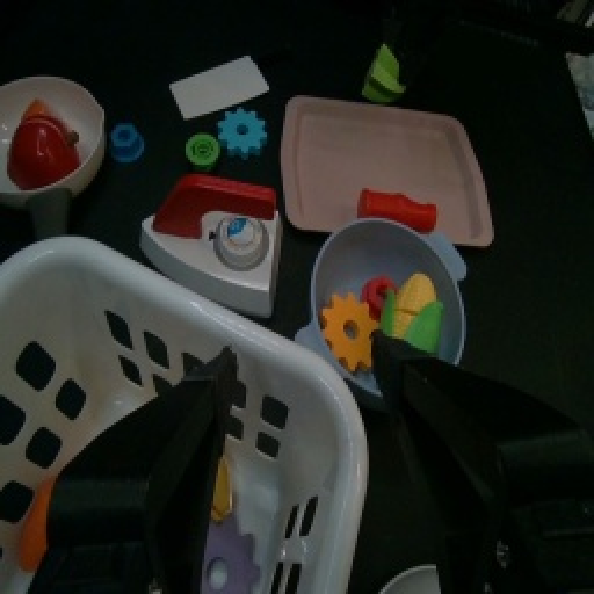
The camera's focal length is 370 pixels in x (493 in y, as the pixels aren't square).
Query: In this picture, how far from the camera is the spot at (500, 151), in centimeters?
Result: 48.2cm.
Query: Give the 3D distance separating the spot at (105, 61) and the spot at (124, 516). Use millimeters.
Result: 526mm.
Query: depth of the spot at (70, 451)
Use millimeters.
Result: 267mm.
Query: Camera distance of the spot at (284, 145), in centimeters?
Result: 42.9cm.
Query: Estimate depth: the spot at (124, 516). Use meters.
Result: 0.058m.
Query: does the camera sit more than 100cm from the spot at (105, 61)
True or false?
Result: False.
